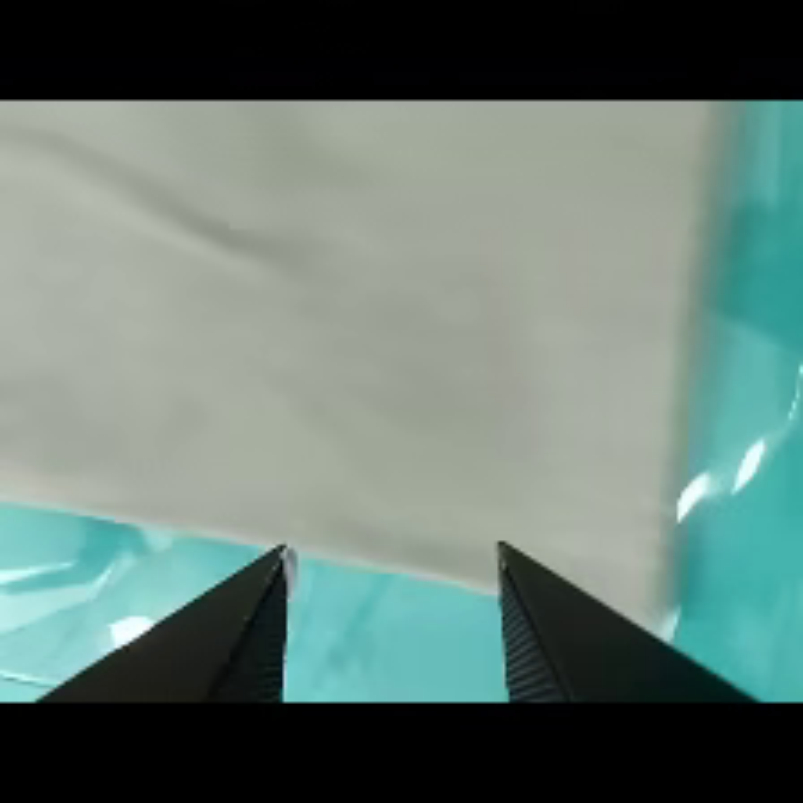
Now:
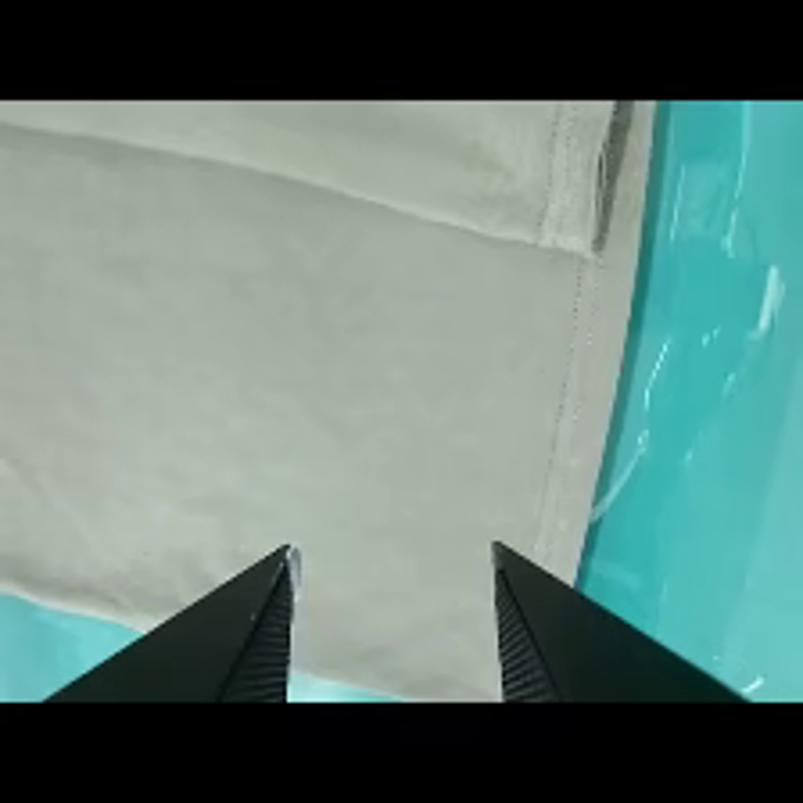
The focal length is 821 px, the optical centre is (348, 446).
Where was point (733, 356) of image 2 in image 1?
out of view
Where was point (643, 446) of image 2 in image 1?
out of view
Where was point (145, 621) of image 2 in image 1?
[118, 469]
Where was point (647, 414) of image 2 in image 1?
out of view
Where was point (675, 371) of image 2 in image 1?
out of view
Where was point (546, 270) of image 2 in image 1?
out of view
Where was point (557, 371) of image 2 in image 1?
out of view
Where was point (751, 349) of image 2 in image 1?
out of view
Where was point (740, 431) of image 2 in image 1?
out of view
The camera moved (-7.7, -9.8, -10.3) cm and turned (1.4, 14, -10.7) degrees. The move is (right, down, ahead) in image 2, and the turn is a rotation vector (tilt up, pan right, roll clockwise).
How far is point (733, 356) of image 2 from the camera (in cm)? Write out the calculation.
In image 1: out of view, so can't triangulate
Depth ≈ 28.8 cm
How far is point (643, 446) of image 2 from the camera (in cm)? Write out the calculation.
In image 1: out of view, so can't triangulate
Depth ≈ 30.9 cm
